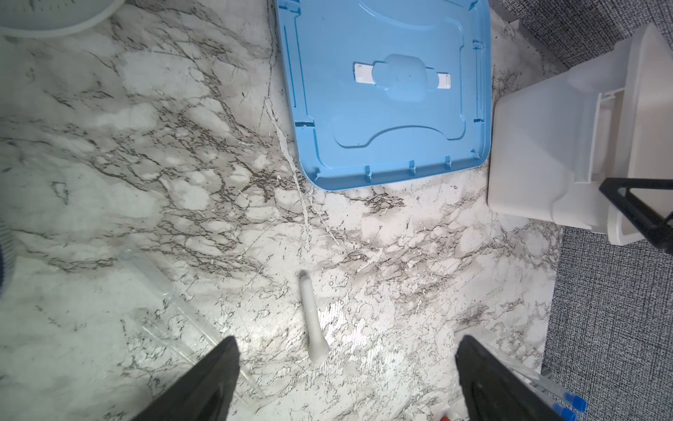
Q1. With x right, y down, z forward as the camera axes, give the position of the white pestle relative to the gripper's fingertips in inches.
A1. [-1.2, 3.6, 7.0]

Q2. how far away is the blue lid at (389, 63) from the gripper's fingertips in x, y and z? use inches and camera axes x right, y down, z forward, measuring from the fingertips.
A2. [2.2, -9.0, 7.9]

